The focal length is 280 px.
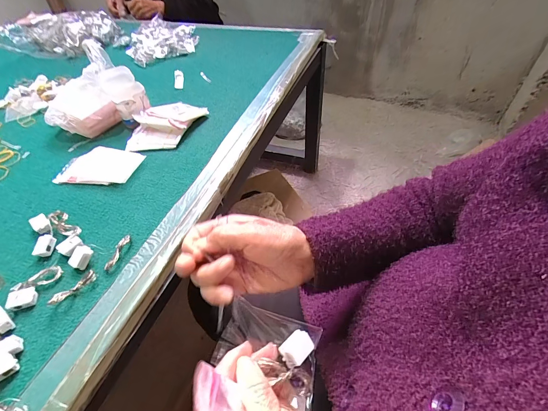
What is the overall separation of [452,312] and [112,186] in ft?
1.610

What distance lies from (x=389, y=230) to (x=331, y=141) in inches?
50.05

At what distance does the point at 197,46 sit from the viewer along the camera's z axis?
0.853 m

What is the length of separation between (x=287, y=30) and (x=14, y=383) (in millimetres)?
996

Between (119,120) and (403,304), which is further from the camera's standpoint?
(119,120)

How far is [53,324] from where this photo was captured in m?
0.327

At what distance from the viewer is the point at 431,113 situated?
5.201 feet

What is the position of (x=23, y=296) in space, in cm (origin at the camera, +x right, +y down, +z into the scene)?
(-30.1, 10.9, 34.1)

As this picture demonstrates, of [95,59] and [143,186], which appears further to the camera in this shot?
[95,59]

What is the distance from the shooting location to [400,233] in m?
0.293

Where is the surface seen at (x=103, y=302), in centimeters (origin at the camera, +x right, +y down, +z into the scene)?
(-20.5, 11.7, 34.2)

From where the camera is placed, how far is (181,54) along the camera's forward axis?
0.836m

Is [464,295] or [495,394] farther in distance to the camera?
[464,295]

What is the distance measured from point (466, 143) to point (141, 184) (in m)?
1.465

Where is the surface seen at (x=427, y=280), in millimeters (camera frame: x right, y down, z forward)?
(119, 58, 221)

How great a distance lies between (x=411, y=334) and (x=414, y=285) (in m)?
0.039

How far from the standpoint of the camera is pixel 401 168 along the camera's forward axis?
4.296ft

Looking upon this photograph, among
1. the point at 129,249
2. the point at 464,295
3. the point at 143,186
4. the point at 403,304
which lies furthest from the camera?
the point at 143,186

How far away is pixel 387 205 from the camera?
1.023 feet

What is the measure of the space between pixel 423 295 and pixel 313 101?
0.985m

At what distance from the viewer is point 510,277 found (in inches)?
6.50

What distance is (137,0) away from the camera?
1.140 metres

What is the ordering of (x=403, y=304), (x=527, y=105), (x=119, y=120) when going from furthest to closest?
1. (x=527, y=105)
2. (x=119, y=120)
3. (x=403, y=304)
